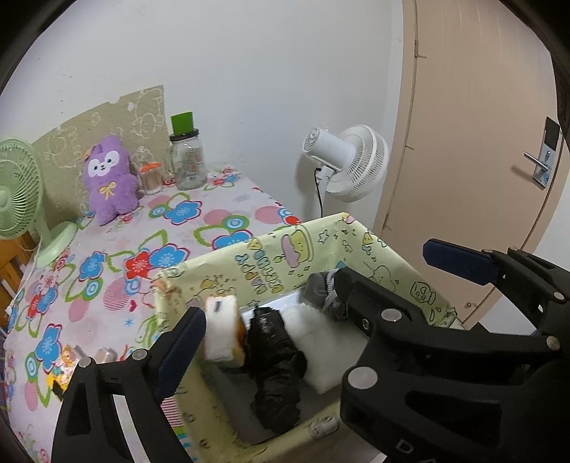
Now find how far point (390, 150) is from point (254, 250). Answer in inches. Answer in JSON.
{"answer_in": 44.9}
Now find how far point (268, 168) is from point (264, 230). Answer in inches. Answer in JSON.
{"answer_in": 18.1}
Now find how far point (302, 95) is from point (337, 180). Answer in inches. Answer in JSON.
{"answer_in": 13.0}
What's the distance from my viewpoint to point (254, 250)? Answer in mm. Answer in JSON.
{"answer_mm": 188}
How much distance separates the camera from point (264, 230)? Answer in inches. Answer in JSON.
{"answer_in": 14.1}
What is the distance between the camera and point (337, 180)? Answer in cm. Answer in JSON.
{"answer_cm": 70.0}
